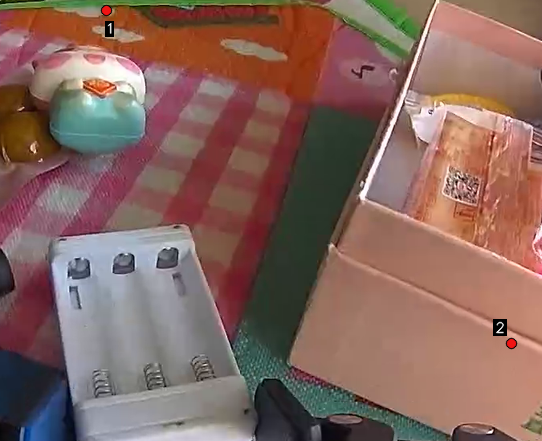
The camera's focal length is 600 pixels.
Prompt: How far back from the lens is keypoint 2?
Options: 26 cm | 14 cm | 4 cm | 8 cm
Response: 14 cm

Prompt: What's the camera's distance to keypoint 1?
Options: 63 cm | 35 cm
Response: 35 cm

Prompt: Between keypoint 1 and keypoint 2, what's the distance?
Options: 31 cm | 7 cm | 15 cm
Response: 31 cm

